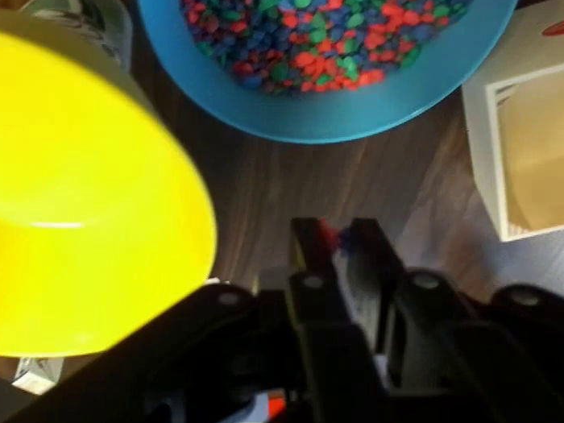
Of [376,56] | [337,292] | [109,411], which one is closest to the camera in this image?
[109,411]

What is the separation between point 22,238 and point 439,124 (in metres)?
0.28

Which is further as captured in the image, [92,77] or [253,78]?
[253,78]

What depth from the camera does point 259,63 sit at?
1.073 ft

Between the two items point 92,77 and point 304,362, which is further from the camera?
point 92,77

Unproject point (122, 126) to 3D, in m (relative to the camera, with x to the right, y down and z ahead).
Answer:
(-0.072, -0.038, 0.260)

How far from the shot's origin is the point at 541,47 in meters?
0.33

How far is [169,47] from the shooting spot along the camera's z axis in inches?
11.62

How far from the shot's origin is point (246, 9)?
0.31 m

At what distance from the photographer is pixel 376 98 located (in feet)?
1.11

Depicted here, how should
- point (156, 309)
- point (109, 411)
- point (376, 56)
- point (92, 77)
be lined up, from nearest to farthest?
point (109, 411), point (92, 77), point (156, 309), point (376, 56)

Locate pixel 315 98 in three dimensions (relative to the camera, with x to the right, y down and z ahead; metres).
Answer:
(0.019, -0.065, 0.343)

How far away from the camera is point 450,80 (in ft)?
1.03

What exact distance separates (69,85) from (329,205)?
0.27 m

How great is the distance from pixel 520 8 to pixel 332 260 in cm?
27.8

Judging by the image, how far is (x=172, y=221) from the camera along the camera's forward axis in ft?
0.86

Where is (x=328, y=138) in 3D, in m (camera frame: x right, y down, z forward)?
(0.026, -0.041, 0.338)

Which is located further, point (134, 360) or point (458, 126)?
point (458, 126)

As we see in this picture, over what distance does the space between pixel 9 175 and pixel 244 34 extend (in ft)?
0.47

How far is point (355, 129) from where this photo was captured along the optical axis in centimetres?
33.8

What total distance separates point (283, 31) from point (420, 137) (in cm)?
15.2

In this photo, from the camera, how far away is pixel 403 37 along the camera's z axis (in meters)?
0.32
